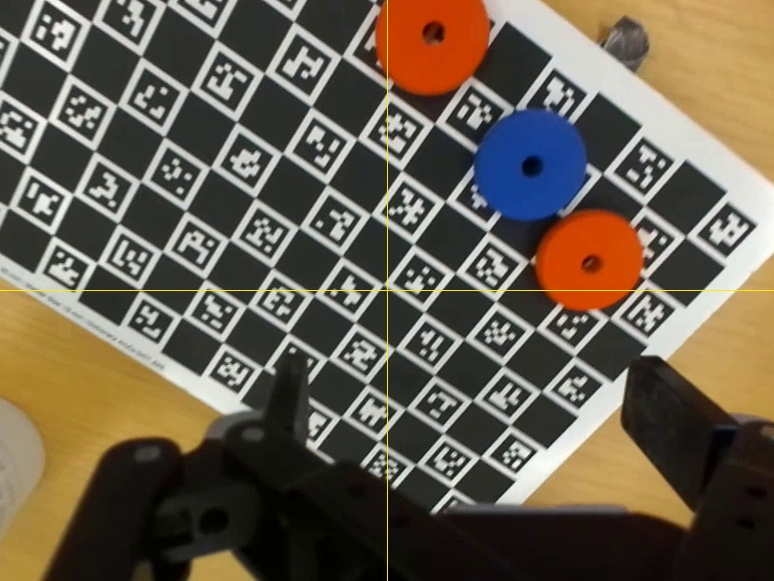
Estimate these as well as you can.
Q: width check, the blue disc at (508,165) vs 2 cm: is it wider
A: Yes
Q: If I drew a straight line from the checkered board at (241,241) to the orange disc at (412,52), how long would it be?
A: 9.4 cm
